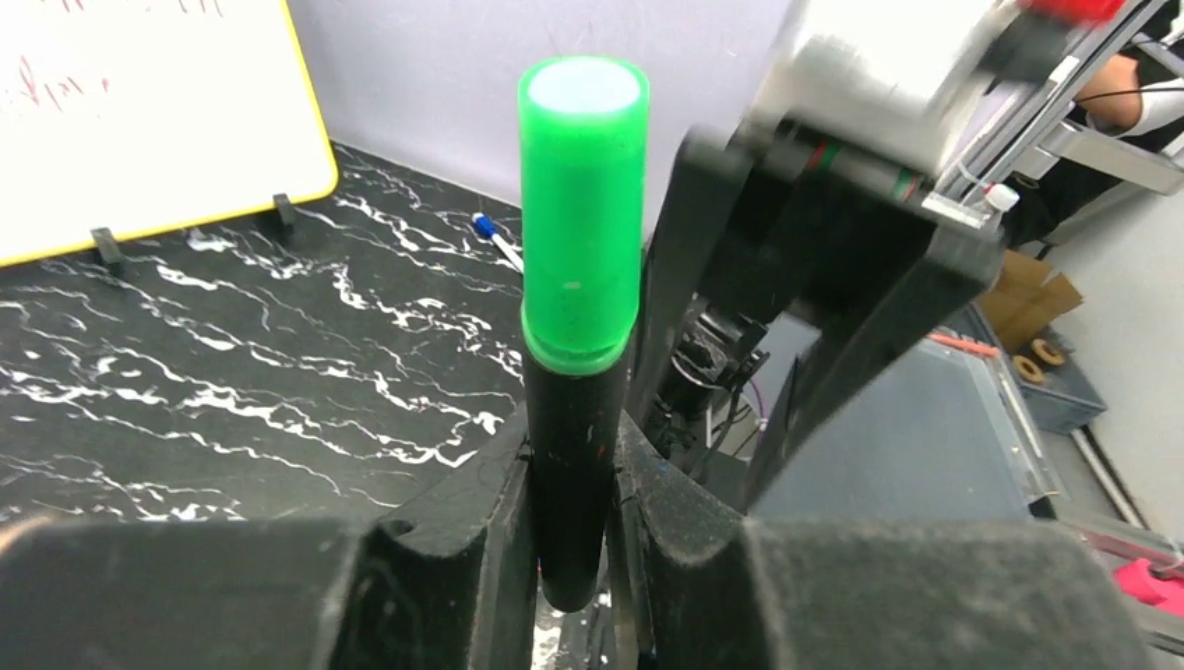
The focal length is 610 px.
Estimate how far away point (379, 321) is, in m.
0.58
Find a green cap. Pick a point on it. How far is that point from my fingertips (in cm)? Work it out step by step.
Where the fingertips would meet: at (571, 412), depth ≈ 14.9 cm
Green cap: at (581, 91), depth ≈ 6.4 cm
Ahead = object depth - fingertip depth = 6.4 - 14.9 = -8.5 cm
Right of the fingertips ≈ 0.2 cm
Down from the fingertips ≈ -4.4 cm
Straight-line distance = sqrt(ahead^2 + right^2 + down^2) = sqrt((-8.5)^2 + 0.2^2 + (-4.4)^2) = 9.6 cm
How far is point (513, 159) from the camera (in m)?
0.79
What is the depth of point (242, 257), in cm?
58.1
